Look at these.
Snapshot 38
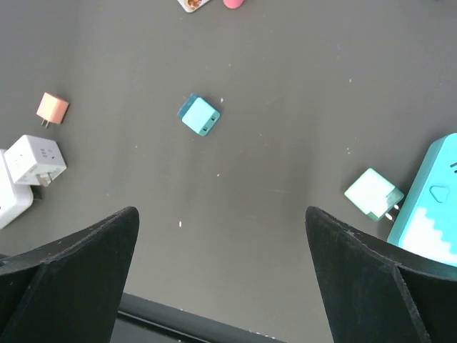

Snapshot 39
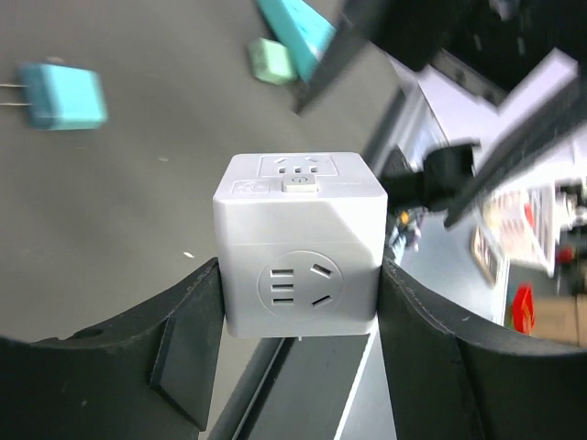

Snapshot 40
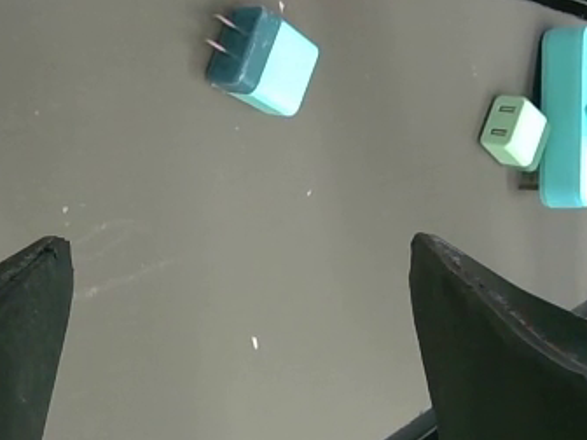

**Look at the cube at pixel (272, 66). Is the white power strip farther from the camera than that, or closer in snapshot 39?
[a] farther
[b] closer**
b

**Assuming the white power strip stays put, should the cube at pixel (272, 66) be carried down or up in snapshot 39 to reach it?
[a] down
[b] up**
a

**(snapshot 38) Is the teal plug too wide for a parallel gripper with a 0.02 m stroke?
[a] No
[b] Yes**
b

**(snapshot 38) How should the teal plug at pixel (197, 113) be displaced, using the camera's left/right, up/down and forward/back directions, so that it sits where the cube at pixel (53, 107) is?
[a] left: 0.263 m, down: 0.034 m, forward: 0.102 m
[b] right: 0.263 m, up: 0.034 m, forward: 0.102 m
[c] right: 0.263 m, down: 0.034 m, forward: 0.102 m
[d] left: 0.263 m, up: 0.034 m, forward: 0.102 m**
d

